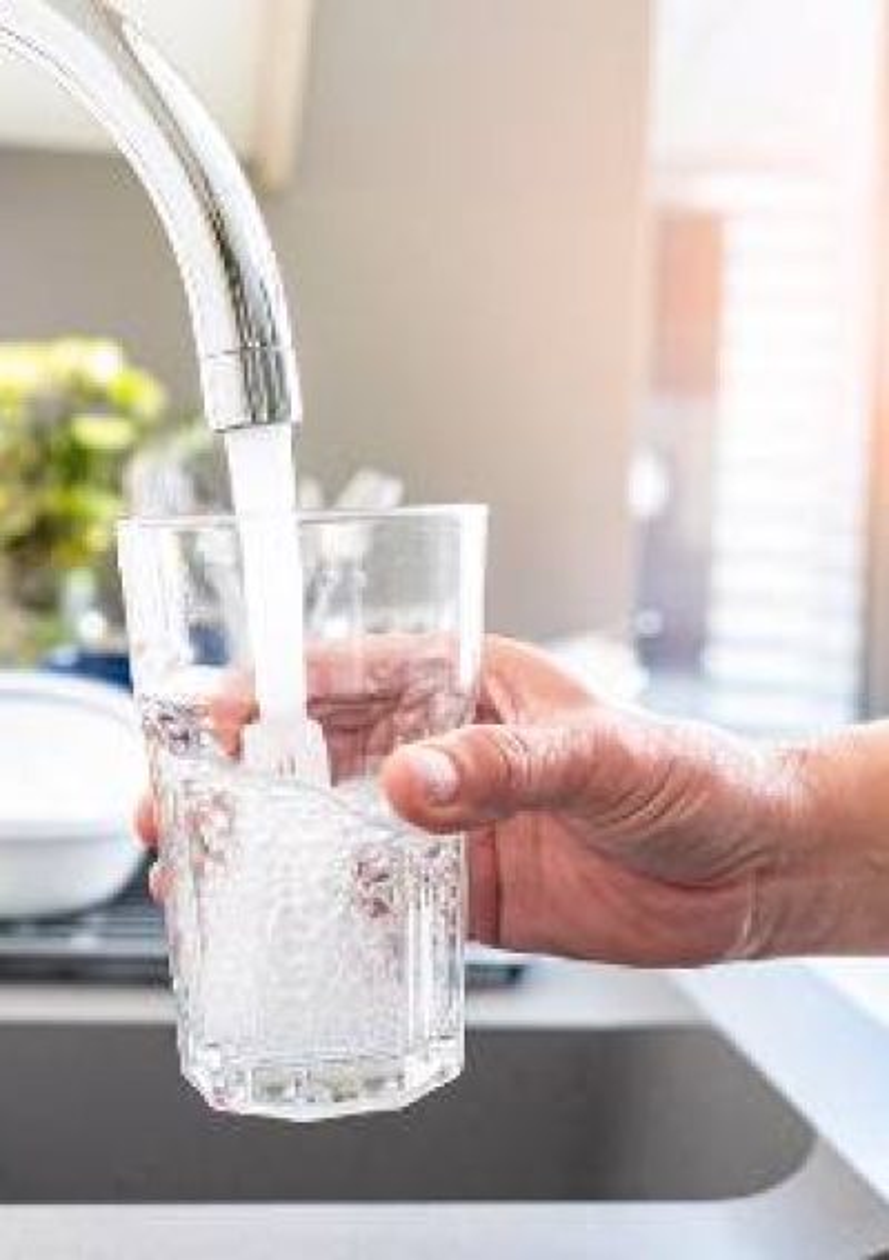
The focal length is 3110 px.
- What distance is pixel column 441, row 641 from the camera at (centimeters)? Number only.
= 73
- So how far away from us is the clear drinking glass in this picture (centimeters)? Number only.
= 70
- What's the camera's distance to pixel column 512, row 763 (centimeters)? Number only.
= 71
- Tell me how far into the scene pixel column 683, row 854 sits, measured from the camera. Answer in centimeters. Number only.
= 88
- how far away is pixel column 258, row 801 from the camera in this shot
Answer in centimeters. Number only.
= 70
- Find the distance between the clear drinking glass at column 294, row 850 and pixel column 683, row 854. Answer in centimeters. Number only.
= 21
